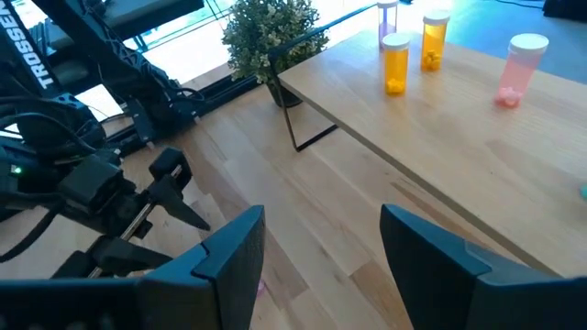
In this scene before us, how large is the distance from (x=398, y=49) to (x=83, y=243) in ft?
1.762

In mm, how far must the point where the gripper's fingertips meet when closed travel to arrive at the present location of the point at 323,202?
330

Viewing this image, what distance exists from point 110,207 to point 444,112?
1.170 feet

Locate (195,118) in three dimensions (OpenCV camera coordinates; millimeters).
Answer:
(-221, -101, 631)

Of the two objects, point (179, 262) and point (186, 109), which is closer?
point (179, 262)

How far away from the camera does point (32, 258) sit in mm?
471

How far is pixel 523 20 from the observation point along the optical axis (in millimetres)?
2199

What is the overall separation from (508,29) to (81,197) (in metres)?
2.764

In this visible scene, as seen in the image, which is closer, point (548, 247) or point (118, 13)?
point (548, 247)

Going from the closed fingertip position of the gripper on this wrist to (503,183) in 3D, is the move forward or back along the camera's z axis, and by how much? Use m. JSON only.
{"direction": "forward", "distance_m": 0.122}

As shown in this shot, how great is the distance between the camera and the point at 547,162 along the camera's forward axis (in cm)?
24.0

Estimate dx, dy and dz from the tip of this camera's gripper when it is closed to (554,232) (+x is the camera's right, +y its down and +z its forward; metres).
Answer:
(0.162, 0.026, 0.089)

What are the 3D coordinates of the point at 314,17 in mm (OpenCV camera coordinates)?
(25, -248, 494)

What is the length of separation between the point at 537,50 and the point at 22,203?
46.6cm

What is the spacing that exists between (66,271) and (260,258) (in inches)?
11.23

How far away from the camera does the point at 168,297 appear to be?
42mm

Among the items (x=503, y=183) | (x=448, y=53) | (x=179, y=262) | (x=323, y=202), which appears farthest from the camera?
(x=323, y=202)

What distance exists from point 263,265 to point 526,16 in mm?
2837

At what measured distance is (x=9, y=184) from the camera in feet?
0.839

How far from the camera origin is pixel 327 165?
48.3 centimetres

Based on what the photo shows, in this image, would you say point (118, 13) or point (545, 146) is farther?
point (118, 13)

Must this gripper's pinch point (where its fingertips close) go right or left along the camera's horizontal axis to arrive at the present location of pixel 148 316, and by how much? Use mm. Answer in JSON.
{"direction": "left", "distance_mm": 30}

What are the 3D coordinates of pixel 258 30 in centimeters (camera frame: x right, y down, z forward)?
(-6.5, -21.3, 46.4)

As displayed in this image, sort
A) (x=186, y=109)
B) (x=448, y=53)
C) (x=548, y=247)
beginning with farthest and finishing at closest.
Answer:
(x=186, y=109), (x=448, y=53), (x=548, y=247)

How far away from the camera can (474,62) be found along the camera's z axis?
0.344 meters

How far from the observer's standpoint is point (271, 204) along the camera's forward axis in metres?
0.451

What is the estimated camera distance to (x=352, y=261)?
0.368m
